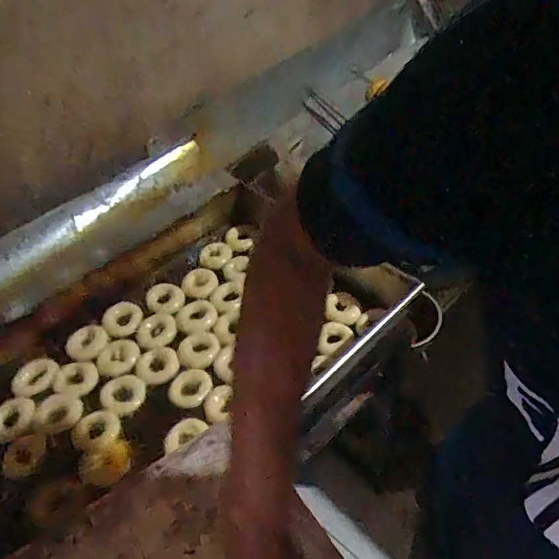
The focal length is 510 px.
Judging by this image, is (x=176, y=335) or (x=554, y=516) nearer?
(x=554, y=516)

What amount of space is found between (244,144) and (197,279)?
0.362 metres

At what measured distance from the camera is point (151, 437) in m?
0.797

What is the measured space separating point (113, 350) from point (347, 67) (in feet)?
2.545

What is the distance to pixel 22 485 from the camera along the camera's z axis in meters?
0.773

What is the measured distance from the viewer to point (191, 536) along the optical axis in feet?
1.893

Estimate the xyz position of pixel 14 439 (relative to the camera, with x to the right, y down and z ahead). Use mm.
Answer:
(-422, 255, 807)

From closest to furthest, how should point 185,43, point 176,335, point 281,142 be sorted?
1. point 185,43
2. point 176,335
3. point 281,142

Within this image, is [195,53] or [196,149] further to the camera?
[196,149]

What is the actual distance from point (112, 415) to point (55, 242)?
344 millimetres

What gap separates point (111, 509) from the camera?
63.1 centimetres

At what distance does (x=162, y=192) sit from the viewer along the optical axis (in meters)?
1.042

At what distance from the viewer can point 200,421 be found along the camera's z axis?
80.0cm

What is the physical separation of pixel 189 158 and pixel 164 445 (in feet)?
1.904

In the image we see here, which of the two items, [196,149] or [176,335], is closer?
[176,335]

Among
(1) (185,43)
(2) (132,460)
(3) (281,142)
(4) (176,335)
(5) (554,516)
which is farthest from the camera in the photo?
(3) (281,142)

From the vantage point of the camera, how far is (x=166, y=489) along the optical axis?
0.632 metres

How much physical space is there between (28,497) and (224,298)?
1.482 ft

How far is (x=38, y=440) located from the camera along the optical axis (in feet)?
2.643

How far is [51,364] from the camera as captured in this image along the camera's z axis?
2.930ft

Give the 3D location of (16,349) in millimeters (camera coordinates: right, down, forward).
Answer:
(-473, 126, 911)

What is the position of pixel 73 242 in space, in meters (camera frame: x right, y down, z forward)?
(-0.392, -0.070, 0.963)

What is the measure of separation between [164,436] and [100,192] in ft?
1.537
